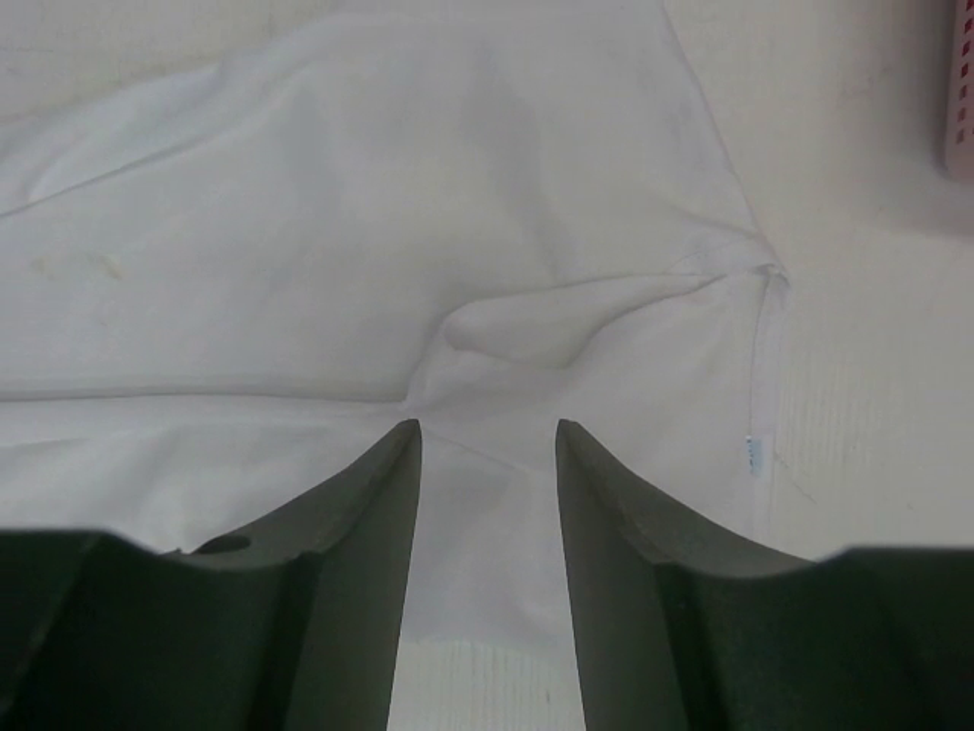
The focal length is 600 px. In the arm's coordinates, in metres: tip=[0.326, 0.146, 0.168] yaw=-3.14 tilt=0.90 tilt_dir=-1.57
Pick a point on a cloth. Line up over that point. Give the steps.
Cloth: at (464, 217)
Where the gripper would land: (484, 413)
Error right in the picture ≈ -0.010 m
Error up in the picture ≈ 0.098 m
Picture right, in the arm's axes = (cos(yaw), sin(yaw)) = (cos(-3.14), sin(-3.14)) = (-1.000, -0.002)
Picture up, in the arm's axes = (-sin(yaw), cos(yaw)) = (0.002, -1.000)
Move = error right × picture right + error up × picture up = -0.010 × (-1.000, -0.002) + 0.098 × (0.002, -1.000) = (0.010, -0.098) m
New position = tip + move = (0.326, 0.146) + (0.010, -0.098) = (0.336, 0.048) m
Distance to move = √(0.010² + (-0.098)²) = 0.099 m
Already lined up (within 0.02 m)? 0.099 ≥ 0.02, so no
